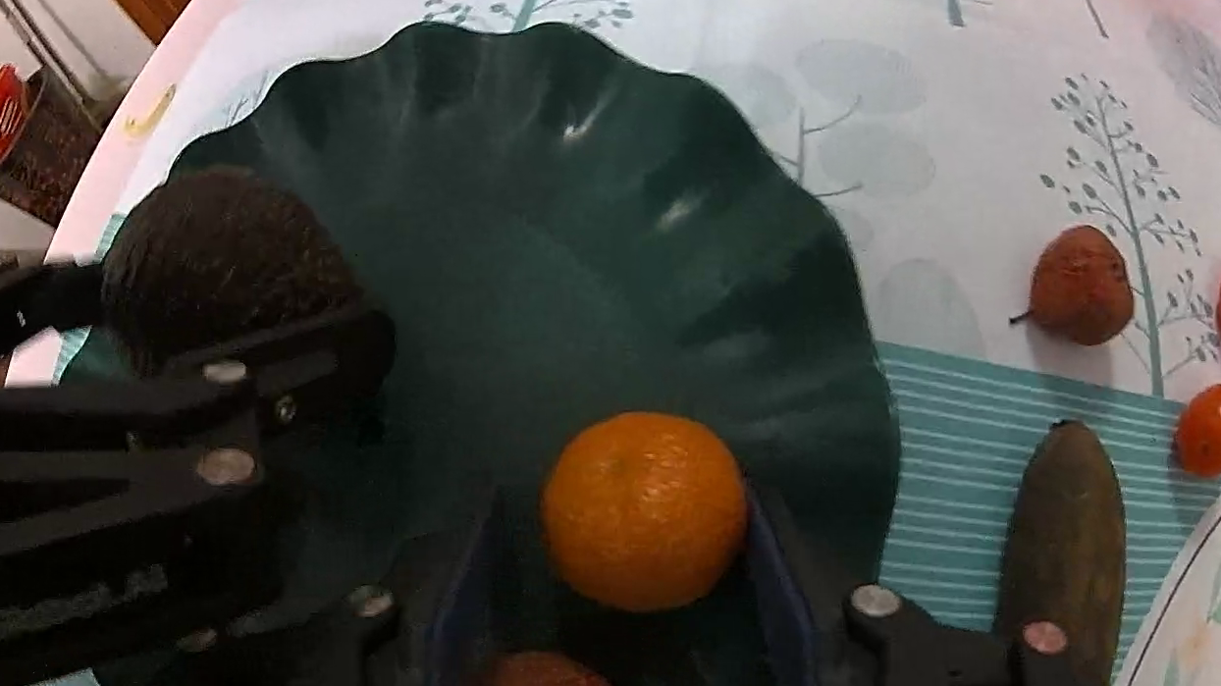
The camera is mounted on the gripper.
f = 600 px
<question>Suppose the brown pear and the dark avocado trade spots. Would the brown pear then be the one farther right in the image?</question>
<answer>No.</answer>
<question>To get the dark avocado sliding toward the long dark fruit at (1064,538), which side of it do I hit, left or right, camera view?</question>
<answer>Left.</answer>
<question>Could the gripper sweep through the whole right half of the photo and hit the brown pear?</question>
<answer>Yes.</answer>
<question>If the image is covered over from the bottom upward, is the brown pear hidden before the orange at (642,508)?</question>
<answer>No.</answer>
